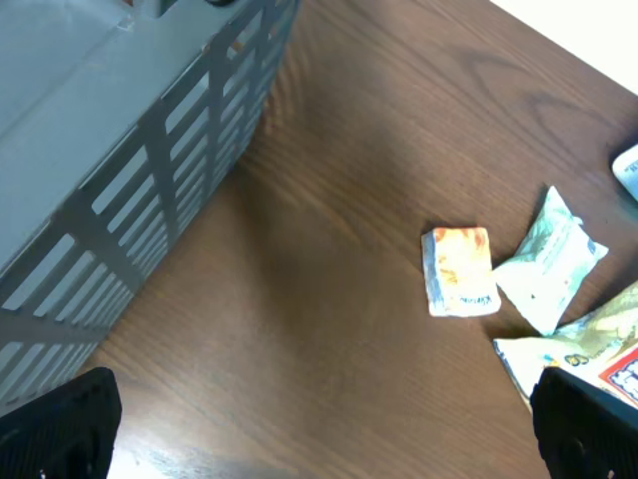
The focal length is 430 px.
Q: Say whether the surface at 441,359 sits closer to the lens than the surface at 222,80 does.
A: No.
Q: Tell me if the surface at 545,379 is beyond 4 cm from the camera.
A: Yes.
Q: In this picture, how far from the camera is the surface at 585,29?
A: 47.9 cm.
